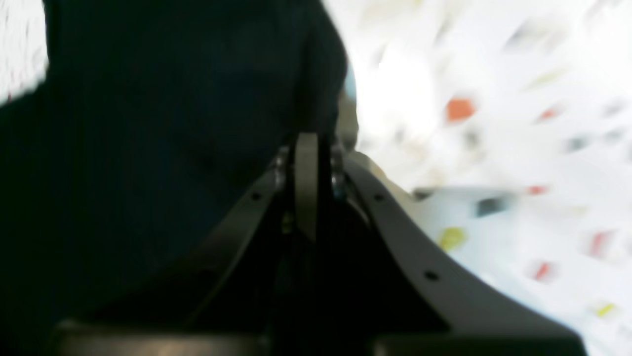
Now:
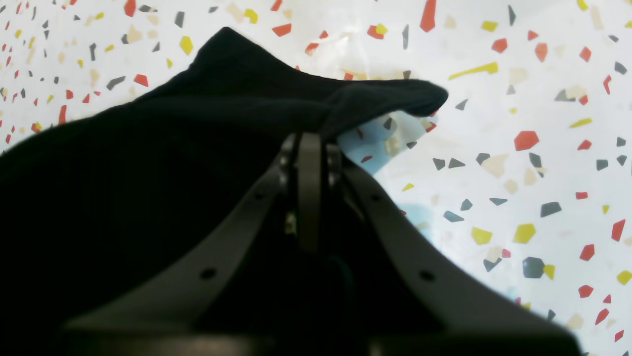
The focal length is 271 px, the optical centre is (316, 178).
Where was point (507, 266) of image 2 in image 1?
hidden
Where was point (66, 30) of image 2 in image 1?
out of view
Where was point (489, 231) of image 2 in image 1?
hidden
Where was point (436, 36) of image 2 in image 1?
out of view
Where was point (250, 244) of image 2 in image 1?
on the gripper
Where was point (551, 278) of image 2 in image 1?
hidden
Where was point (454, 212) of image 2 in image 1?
hidden
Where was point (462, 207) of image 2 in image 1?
hidden
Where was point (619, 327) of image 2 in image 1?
out of view
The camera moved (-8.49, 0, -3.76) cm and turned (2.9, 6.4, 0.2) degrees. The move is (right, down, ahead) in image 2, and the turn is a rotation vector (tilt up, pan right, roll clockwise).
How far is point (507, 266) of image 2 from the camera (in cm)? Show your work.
In image 1: hidden, so can't triangulate
Estimated depth ≈ 17.7 cm
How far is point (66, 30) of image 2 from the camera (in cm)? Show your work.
In image 1: out of view, so can't triangulate
Estimated depth ≈ 23.3 cm
